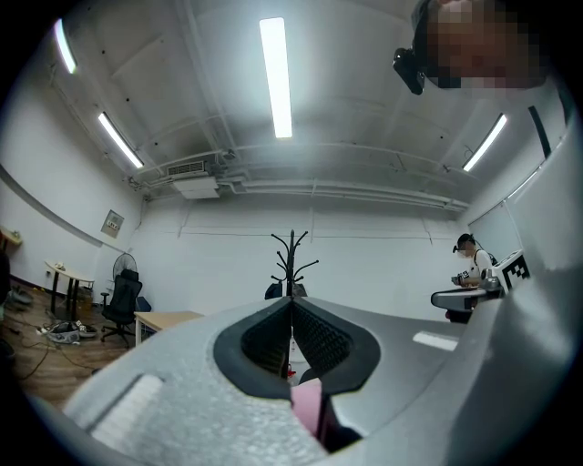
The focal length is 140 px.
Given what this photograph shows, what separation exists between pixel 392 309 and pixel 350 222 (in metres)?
1.658

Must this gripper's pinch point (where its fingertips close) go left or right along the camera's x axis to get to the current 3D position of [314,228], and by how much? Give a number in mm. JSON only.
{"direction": "right", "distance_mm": 388}

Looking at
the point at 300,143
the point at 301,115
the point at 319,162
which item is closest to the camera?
the point at 300,143

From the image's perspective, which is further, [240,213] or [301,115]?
[240,213]

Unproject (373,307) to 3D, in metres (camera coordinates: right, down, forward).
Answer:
(1.260, 1.173, 1.771)

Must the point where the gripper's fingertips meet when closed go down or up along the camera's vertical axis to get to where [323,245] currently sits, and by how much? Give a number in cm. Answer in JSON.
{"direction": "down", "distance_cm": 18.1}

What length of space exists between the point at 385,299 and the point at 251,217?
272.1cm

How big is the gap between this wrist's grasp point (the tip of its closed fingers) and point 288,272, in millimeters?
902

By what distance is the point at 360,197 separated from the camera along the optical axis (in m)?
2.208

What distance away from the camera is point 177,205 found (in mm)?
2816

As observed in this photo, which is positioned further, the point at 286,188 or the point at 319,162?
the point at 319,162

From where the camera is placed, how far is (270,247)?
89.17 inches

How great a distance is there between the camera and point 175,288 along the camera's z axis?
1979 millimetres

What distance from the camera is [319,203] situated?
8.544 feet

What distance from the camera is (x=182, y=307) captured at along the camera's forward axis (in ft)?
6.024

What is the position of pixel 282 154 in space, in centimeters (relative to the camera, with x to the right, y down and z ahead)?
(-17.8, -149.4, 244.8)

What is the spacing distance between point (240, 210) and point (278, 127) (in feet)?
5.656

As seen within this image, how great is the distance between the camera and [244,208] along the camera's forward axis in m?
2.625

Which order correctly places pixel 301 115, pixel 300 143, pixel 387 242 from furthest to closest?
pixel 387 242 > pixel 301 115 > pixel 300 143

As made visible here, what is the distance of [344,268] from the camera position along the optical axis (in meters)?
2.062

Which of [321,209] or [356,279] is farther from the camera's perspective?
[321,209]

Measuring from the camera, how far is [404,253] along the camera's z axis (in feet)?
6.892

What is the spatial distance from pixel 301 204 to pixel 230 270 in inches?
68.57

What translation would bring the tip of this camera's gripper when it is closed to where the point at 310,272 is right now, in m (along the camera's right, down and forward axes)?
(0.271, 0.587, 1.945)

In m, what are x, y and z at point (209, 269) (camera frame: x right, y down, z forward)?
(-1.422, 0.672, 2.126)

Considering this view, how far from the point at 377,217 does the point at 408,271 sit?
1178 mm

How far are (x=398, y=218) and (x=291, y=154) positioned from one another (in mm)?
2523
